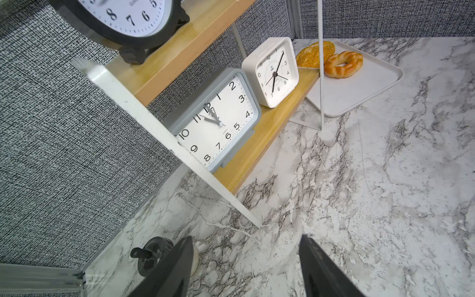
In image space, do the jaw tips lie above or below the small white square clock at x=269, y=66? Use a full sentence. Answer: The jaw tips appear below the small white square clock at x=269, y=66 in the image.
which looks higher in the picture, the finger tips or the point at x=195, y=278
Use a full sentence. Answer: In the picture, the finger tips appear higher than the point at x=195, y=278.
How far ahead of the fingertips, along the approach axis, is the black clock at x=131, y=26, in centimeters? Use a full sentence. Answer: Moving straight along its axis, the tool tip reaches the level of the black clock at x=131, y=26 after 13.0 cm.
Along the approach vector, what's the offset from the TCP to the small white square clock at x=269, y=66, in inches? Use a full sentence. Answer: The forward offset of the small white square clock at x=269, y=66 from the gripper's fingertips along the gripper's pointing direction is 9.4 in.
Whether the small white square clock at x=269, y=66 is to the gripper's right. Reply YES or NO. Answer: YES
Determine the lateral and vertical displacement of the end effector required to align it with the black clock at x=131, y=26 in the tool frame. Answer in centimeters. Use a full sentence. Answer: To center the black clock at x=131, y=26 on the tool axis, the gripper moves 10.7 cm left and 11.6 cm up.
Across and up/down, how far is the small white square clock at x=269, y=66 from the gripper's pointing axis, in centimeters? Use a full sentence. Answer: The alignment correction needed for the small white square clock at x=269, y=66 in the gripper's own frame is 4.4 cm right and 8.1 cm up.
